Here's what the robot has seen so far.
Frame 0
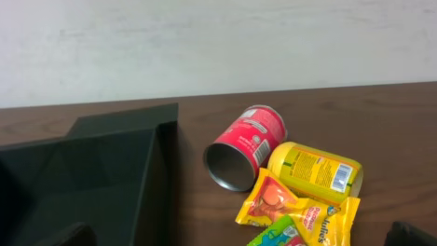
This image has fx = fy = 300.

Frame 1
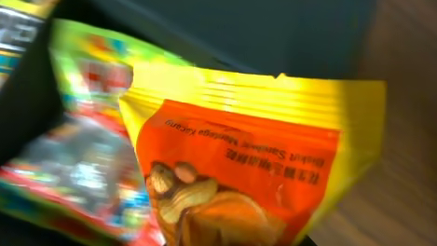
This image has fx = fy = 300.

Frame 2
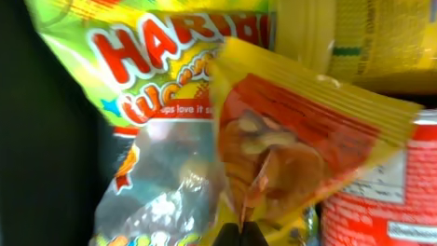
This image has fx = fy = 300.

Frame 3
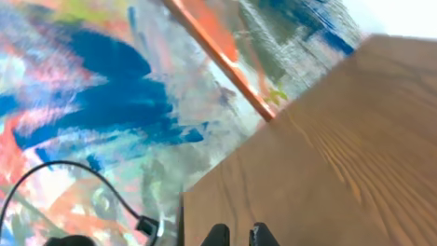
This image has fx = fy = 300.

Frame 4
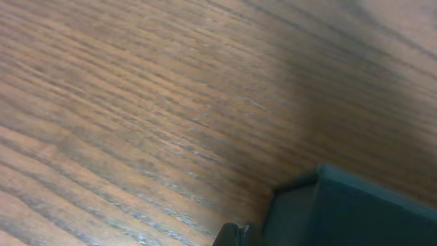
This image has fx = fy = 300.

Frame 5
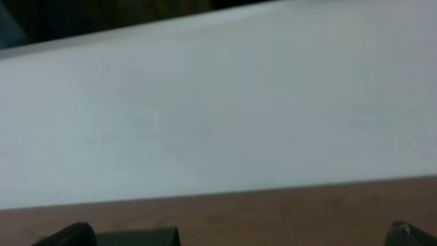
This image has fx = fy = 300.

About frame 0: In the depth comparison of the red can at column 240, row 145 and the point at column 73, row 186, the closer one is the red can at column 240, row 145.
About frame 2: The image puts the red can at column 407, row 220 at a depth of 4.1 inches.
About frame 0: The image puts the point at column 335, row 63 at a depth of 22.4 inches.
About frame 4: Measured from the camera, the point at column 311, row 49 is 7.8 inches away.
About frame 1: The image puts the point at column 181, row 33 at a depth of 7.9 inches.
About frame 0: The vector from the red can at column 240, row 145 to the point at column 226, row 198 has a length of 2.7 inches.
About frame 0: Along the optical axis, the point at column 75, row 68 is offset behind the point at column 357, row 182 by 14.8 inches.
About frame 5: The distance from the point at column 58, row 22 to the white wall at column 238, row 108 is 21.3 inches.
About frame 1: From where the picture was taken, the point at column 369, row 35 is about 10.8 inches away.
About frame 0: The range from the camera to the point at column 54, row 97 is 28.0 inches.
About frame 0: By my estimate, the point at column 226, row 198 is 14.0 inches from the camera.
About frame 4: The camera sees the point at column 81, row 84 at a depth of 7.4 inches.
